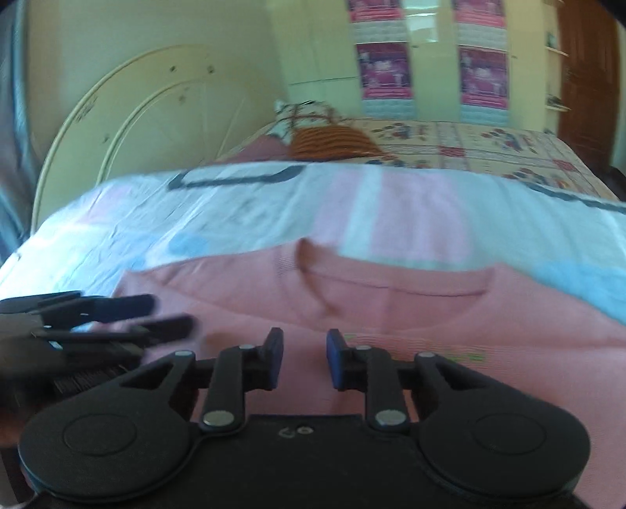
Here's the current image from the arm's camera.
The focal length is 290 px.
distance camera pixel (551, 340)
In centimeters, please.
Looks like 14.7 cm.
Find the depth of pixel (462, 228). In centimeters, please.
Somewhere near 25.2 cm.
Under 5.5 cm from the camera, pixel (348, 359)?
No.
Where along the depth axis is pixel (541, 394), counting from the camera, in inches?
Roughly 4.9 in from the viewpoint.
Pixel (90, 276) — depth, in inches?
Its depth is about 12.2 in.
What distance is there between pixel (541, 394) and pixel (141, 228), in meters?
Looks like 0.473 m.
